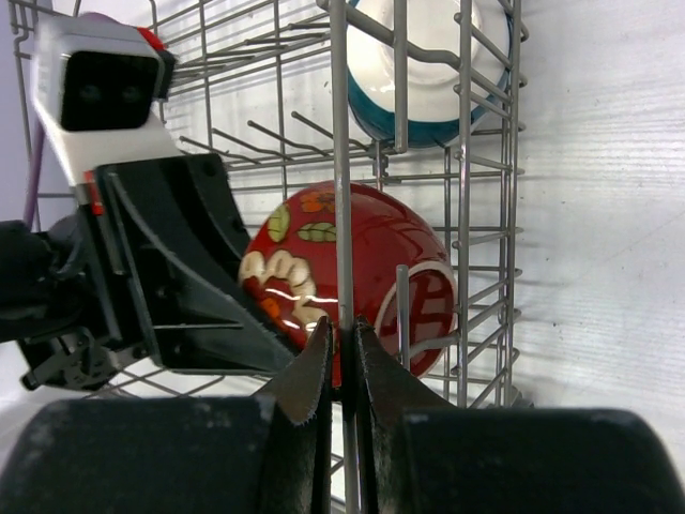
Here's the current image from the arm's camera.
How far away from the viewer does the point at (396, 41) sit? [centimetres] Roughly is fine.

16 centimetres

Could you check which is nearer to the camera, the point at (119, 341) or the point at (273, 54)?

The point at (119, 341)

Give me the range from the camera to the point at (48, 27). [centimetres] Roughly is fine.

17 centimetres

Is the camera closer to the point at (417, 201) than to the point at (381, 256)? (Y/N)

N

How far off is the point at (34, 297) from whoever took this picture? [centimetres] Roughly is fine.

23 centimetres

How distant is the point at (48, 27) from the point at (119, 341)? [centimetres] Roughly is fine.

13 centimetres

